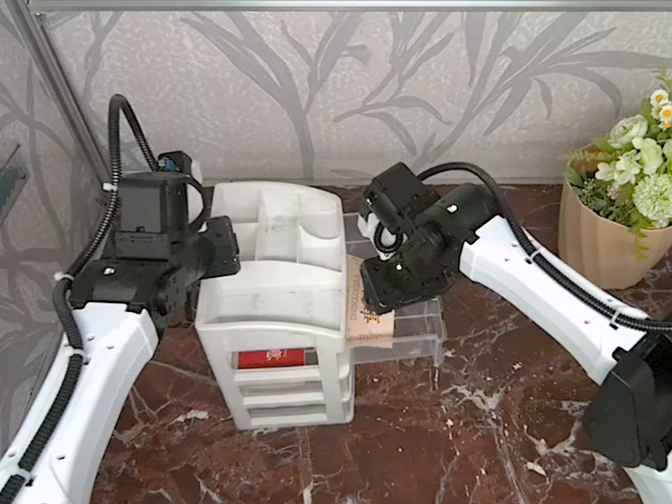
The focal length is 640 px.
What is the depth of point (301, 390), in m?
0.874
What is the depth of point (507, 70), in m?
1.091
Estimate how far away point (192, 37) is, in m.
1.035
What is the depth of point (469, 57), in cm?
107.1
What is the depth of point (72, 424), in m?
0.459
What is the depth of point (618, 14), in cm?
101.3
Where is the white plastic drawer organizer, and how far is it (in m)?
(274, 328), 0.742 m
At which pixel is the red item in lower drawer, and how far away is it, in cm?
(260, 358), 90.5 cm
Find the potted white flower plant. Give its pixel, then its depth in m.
(658, 169), 0.848 m
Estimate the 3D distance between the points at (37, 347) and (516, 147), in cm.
89.9
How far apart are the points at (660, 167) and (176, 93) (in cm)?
79.0
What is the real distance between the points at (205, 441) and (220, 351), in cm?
21.9
